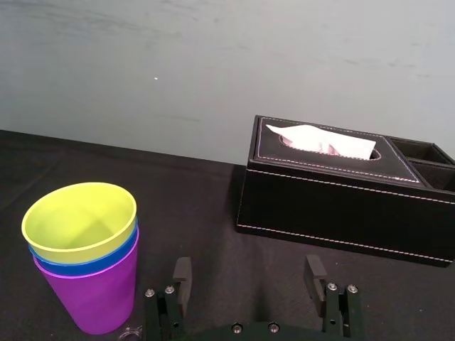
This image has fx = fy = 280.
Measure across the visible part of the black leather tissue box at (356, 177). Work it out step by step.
Real size ≈ 14.8 cm
Edges: (344, 249), (364, 132)
Size in the image = √((364 − 344)² + (249 − 132)²) = 119 px
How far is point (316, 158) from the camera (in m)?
0.29
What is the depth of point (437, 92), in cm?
58.8
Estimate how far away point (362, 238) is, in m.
0.30
